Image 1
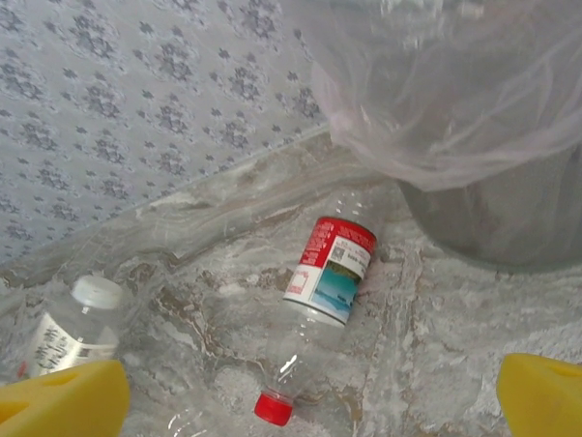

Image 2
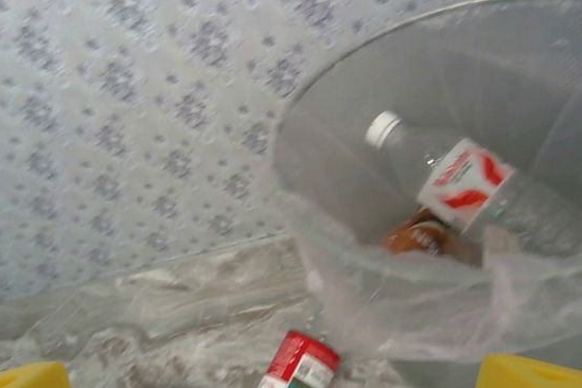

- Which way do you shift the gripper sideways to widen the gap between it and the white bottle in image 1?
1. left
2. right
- 2
